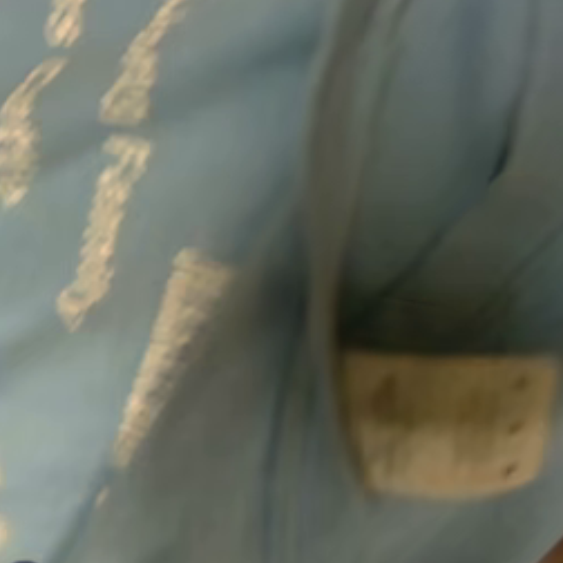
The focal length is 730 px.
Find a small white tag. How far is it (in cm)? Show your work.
Location: (447, 412)
Endpoints: (350, 424), (548, 429)
Apparent size = √((548 − 350)² + (429 − 424)²) = 198 px
Actual size ≈ 3.7 cm
Depth = focal length × actual size / apparent size = 730 × 3.7 / 198 = 13.6 cm
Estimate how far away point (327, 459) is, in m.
0.144
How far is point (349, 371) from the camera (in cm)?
14.0
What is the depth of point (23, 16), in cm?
13.8
